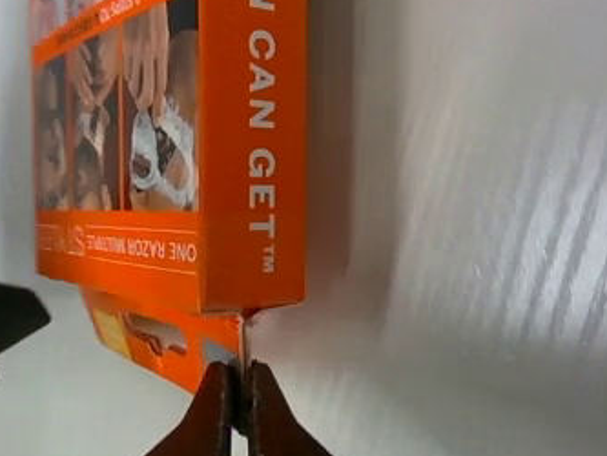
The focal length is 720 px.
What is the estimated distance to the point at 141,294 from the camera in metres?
0.151

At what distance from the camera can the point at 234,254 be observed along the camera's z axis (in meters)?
0.130

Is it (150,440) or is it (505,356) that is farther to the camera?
(150,440)

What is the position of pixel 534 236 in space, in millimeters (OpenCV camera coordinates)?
(41, 2, 132)

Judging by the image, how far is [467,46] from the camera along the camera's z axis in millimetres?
141

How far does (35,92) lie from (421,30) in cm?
11.4

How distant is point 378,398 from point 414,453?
0.045ft

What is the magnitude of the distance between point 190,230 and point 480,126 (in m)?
0.058

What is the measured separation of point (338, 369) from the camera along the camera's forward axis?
0.161 m

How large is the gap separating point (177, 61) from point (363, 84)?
1.66 inches

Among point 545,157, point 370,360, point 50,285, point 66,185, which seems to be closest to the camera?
point 545,157

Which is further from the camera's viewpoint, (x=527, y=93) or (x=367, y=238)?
(x=367, y=238)

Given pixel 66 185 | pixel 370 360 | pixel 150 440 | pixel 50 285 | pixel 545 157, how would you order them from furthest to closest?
pixel 50 285
pixel 150 440
pixel 66 185
pixel 370 360
pixel 545 157

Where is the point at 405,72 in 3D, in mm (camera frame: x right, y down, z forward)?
(21, -32, 150)

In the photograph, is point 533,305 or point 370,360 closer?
point 533,305

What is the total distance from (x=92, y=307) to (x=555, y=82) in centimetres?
13.7

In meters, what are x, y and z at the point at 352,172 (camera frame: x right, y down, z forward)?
(0.010, -0.012, 0.159)

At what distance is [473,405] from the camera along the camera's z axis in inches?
5.50

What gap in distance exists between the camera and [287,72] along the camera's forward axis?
135mm

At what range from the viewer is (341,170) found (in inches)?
6.32

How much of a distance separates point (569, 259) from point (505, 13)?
0.152ft

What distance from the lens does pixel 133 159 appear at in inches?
5.94

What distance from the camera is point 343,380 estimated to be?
16.0 cm
